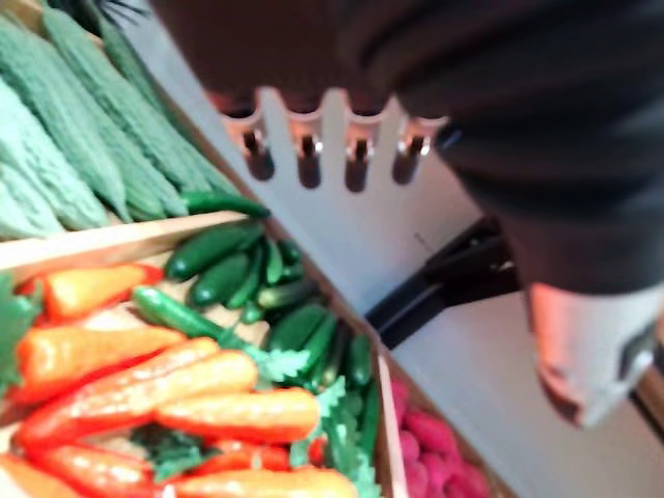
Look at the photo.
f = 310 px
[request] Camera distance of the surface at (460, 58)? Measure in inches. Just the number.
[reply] 2.1
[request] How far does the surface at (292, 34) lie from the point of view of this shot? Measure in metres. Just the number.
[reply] 0.062
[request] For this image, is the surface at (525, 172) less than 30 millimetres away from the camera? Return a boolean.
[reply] false
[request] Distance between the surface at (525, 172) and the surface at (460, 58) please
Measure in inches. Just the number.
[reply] 1.1
